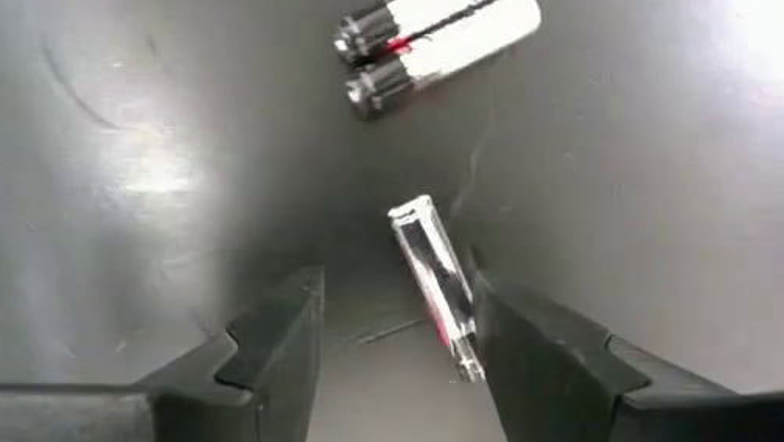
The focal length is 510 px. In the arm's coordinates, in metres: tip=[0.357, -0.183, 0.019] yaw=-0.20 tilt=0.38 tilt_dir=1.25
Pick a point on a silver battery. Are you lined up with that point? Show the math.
Silver battery: at (423, 242)
Where the gripper would land: (393, 288)
Gap right in the picture ≈ 0.007 m
Gap up in the picture ≈ 0.012 m
Picture right, in the arm's axes = (cos(yaw), sin(yaw)) = (cos(-0.20), sin(-0.20)) = (0.980, -0.199)
Picture up, in the arm's axes = (-sin(yaw), cos(yaw)) = (0.199, 0.980)
Move = gap right * picture right + gap up * picture up = 0.007 * (0.980, -0.199) + 0.012 * (0.199, 0.980) = (0.009, 0.010) m
Goal = tip + move = (0.357, -0.183) + (0.009, 0.010) = (0.366, -0.173) m
Distance to move = sqrt(0.009^2 + 0.010^2) = 0.013 m
Lined up (within 0.02 m)? 0.013 < 0.02, so yes
